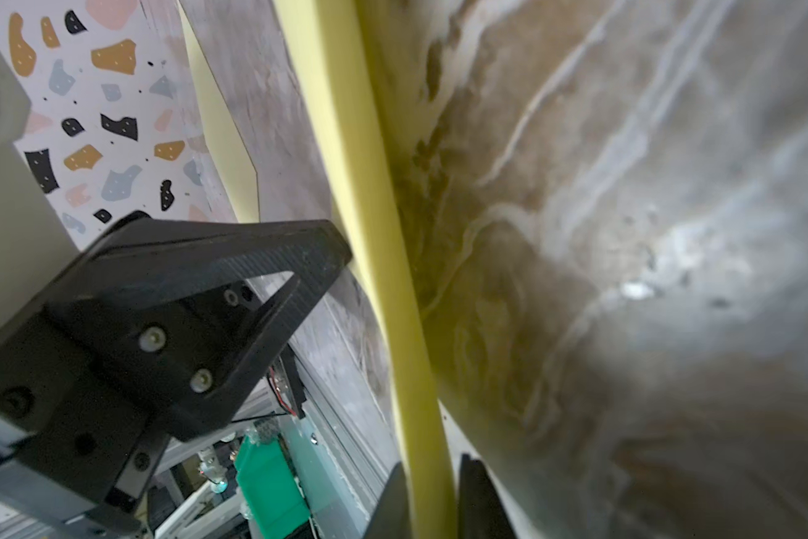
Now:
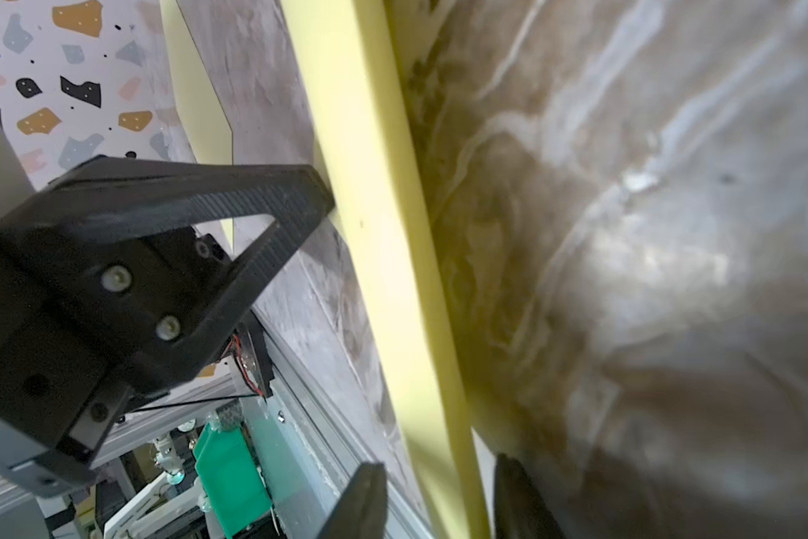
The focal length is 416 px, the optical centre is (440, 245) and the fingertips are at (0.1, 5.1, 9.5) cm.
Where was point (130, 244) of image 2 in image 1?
[163, 306]
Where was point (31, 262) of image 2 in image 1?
[76, 331]
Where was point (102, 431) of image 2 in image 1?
[146, 479]
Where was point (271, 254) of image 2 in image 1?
[294, 308]
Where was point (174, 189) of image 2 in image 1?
[202, 253]
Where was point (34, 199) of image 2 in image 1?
[76, 268]
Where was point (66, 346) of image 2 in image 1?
[110, 403]
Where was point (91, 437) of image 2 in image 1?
[135, 486]
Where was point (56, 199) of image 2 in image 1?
[96, 269]
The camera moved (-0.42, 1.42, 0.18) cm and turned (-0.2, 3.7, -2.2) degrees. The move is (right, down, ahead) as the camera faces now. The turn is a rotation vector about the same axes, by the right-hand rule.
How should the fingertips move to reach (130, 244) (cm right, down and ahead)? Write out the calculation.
Same point in image 1: (163, 306)
Lens distortion: small, but non-square pixels can throw off triangulation
Estimated depth ≈ 12.8 cm
Right of the camera = (x - centre x) · depth / focal length = (130 - 440) · 12.8 / 416 = -9.5 cm
Down from the camera = (y - centre y) · depth / focal length = (244 - 245) · 12.8 / 416 = 0.0 cm
Offset = (right, down, depth) - fingertips = (-9.5, 0.0, 12.8) - (0.1, 5.1, 9.5) = (-9.6, -5.1, 3.3) cm
If I closed now, would that point be between the fingertips? no
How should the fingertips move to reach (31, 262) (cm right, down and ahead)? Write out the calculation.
Same point in image 1: (76, 331)
Lens distortion: small, but non-square pixels can throw off triangulation
Estimated depth ≈ 11.3 cm
Right of the camera = (x - centre x) · depth / focal length = (31 - 440) · 11.3 / 416 = -11.1 cm
Down from the camera = (y - centre y) · depth / focal length = (262 - 245) · 11.3 / 416 = 0.5 cm
Offset = (right, down, depth) - fingertips = (-11.1, 0.5, 11.3) - (0.1, 5.1, 9.5) = (-11.2, -4.6, 1.8) cm
If I closed now, would that point be between the fingertips? no
